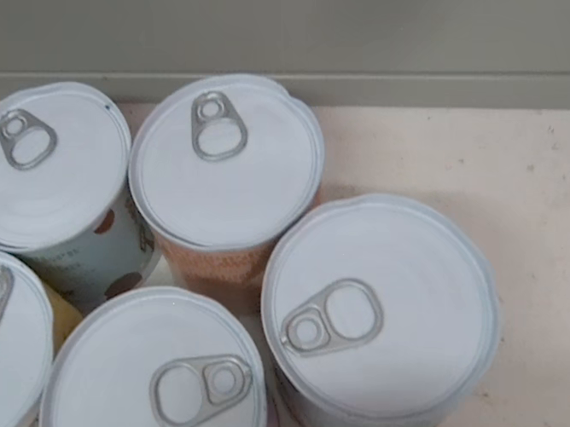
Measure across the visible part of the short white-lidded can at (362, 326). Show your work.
True size ≈ 7.4 cm
Edges: (271, 349), (496, 293)
Apparent size = √((496 - 271)² + (349 - 293)²) = 232 px
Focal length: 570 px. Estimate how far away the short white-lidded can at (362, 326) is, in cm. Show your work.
Depth = focal length × true size / apparent size = 570 × 7.4 / 232 = 18.2 cm
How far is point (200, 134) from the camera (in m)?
0.226
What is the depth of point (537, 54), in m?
0.249
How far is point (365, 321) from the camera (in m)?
0.186
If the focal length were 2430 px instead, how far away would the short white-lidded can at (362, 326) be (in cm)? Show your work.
Depth = focal length × true size / apparent size = 2430 × 7.4 / 232 = 77.5 cm
